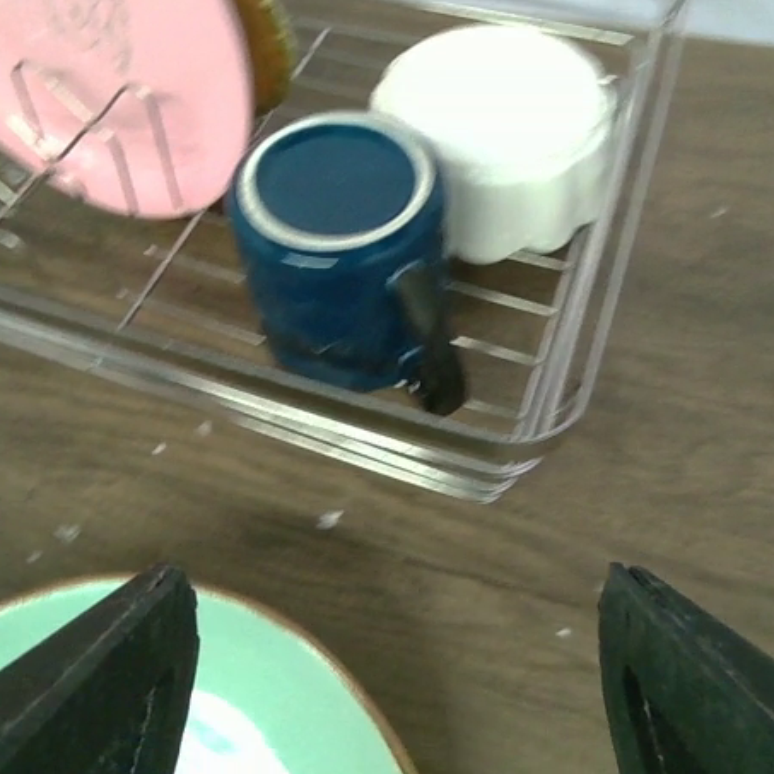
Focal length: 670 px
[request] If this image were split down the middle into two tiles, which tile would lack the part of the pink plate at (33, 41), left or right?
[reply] right
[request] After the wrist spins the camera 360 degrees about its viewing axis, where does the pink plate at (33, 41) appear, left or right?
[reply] left
